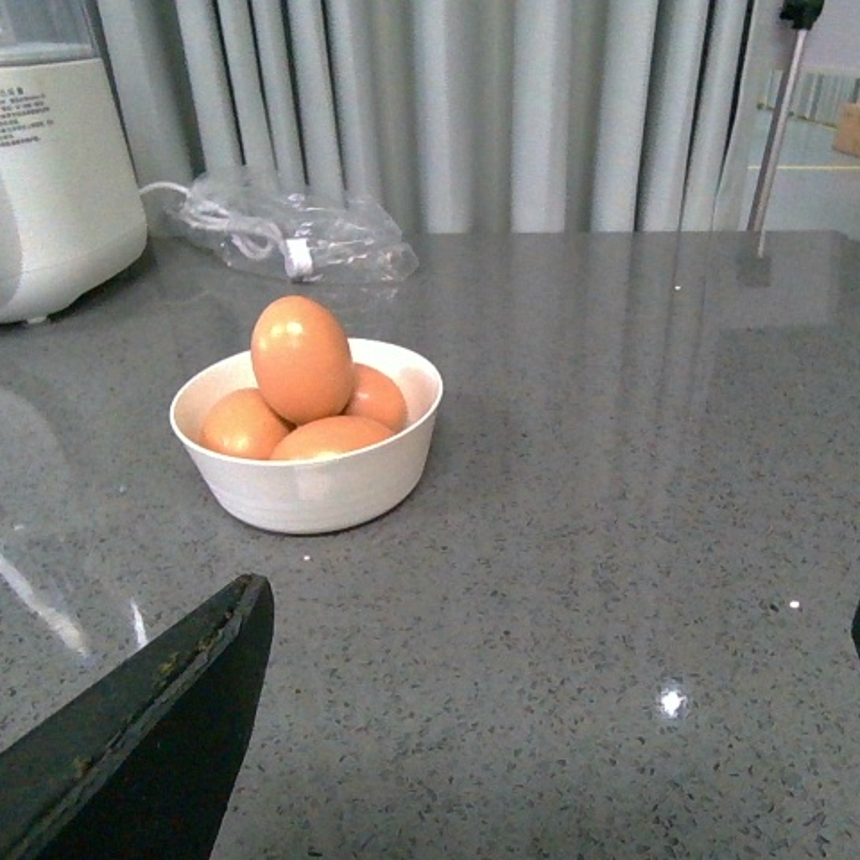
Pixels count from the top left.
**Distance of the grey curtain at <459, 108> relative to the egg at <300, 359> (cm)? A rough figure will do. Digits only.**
49

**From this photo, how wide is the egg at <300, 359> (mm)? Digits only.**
42

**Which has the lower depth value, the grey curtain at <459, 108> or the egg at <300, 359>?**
egg

